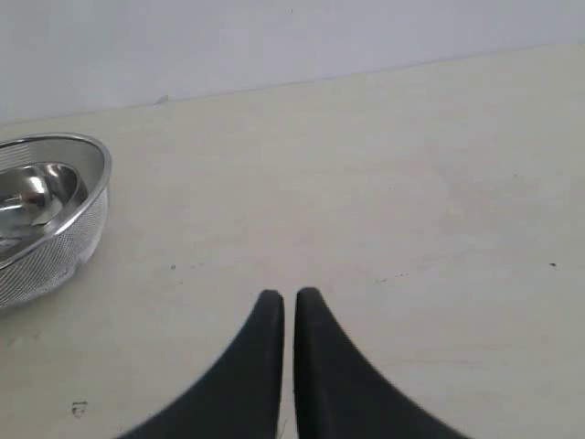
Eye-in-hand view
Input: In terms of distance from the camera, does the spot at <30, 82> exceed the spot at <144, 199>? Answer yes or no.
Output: Yes.
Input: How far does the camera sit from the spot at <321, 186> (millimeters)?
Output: That's 435 millimetres.
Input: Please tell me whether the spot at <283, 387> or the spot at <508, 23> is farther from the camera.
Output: The spot at <508, 23> sits farther back.
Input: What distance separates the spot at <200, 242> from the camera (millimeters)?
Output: About 394 millimetres from the camera.
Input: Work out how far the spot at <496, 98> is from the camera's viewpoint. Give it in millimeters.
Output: Approximately 522 millimetres.
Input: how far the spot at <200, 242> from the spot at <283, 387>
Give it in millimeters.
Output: roughly 302 millimetres
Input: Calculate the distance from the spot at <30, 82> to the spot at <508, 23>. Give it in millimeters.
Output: Around 666 millimetres.
